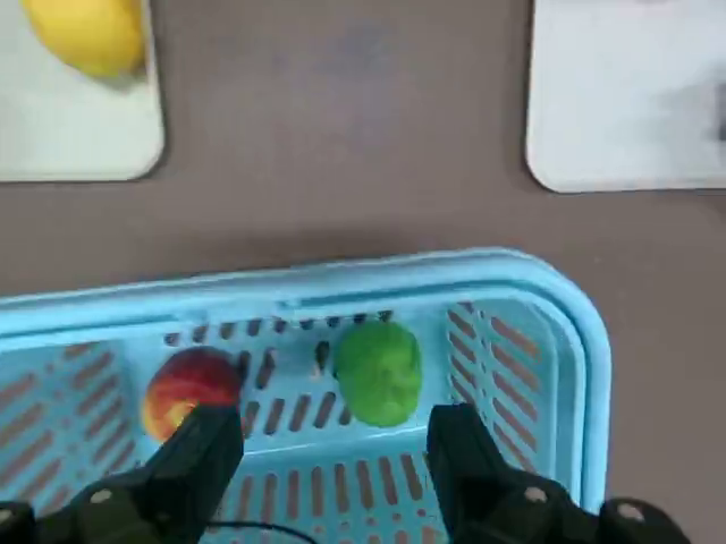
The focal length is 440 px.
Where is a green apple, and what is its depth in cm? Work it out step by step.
Position in the image: (377, 365)
Edge pixels: (378, 322), (378, 425)
Size in pixels = 425 − 322 = 103 px
Physical size ≈ 7.6 cm
Distance from the camera = focal length × physical size ÷ size in pixels = 440 × 7.6 ÷ 103 = 32.5 cm
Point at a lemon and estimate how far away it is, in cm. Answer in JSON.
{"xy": [94, 34], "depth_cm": 25.0}
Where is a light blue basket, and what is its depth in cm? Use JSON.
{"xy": [513, 339], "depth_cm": 25.1}
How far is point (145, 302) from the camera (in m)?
0.17
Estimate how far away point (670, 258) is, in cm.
38.7
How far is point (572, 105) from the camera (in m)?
0.34
